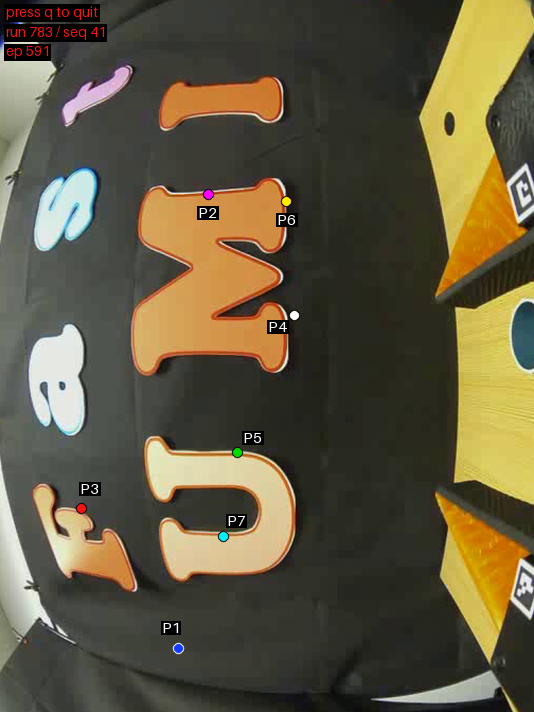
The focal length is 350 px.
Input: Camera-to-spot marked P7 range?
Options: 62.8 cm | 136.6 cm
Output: 62.8 cm
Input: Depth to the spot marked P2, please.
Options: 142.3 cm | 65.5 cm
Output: 65.5 cm
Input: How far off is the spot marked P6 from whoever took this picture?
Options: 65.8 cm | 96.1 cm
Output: 65.8 cm
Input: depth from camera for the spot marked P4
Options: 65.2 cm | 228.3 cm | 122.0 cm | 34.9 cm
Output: 65.2 cm
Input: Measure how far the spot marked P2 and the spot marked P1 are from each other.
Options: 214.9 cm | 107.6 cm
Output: 107.6 cm
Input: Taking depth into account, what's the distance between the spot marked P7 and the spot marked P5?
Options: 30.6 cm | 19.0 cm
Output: 19.0 cm
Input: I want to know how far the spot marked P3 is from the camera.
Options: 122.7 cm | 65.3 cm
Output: 65.3 cm
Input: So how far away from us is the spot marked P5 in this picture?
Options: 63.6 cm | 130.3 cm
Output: 63.6 cm
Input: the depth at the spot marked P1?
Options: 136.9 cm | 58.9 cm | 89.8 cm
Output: 58.9 cm
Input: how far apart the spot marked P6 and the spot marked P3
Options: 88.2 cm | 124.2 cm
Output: 88.2 cm
